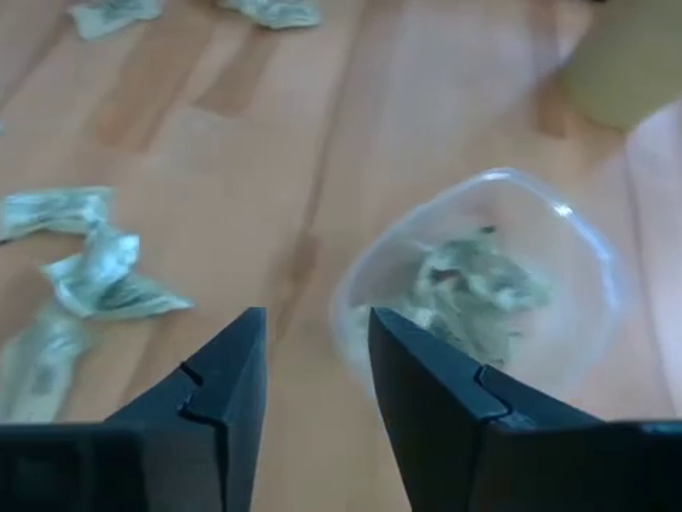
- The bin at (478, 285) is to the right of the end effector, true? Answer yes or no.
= yes
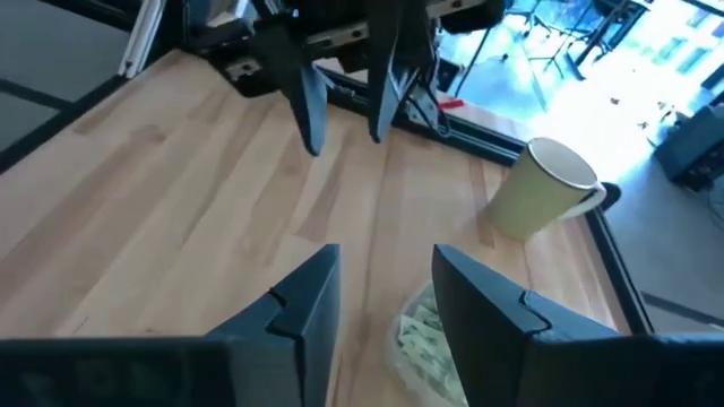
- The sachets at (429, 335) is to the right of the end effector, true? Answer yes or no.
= yes
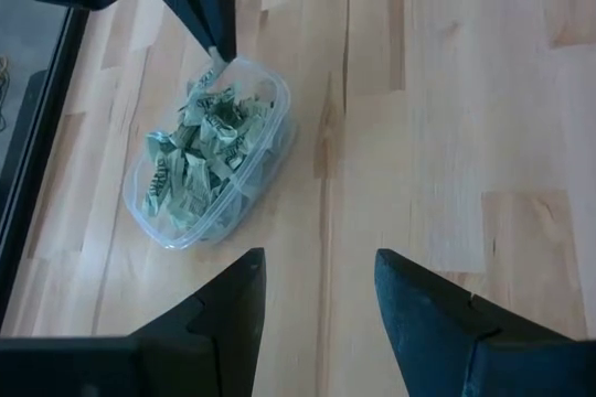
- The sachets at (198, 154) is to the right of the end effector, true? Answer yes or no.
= no
